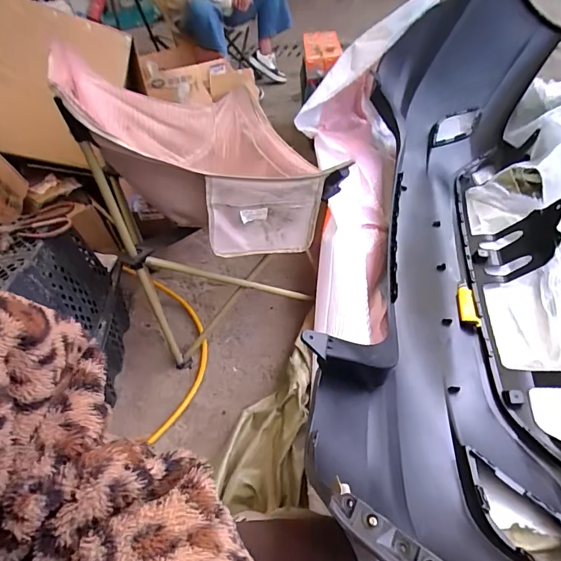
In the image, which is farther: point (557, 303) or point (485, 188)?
point (485, 188)

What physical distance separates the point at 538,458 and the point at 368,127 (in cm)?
136.3

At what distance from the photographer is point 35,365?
28.7 centimetres

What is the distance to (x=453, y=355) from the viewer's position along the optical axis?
3.115 ft

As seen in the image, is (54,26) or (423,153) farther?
(423,153)

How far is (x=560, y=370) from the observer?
34.59 inches

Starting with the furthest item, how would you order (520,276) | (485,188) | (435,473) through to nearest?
1. (485,188)
2. (520,276)
3. (435,473)

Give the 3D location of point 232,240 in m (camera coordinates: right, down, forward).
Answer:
(-0.096, -0.079, 0.830)

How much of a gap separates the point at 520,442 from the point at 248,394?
0.56 metres

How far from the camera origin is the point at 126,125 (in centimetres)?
106.2

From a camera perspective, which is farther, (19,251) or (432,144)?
(432,144)

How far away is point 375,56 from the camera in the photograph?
142.8 cm

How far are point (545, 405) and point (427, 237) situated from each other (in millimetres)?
592

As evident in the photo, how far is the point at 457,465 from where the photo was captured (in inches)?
29.71

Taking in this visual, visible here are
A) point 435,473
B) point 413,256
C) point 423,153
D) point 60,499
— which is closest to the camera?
point 60,499

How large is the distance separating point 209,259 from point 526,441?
1026 mm

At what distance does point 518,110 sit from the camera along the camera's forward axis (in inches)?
57.91

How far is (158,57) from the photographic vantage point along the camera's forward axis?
97.97 inches

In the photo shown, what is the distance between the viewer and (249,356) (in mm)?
1073

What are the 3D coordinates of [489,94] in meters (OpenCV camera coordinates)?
(0.770, -0.684, 1.545)

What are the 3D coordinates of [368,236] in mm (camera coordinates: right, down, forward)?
(266, -133, 1261)

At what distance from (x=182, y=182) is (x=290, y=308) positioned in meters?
0.49

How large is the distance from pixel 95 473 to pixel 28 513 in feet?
0.13
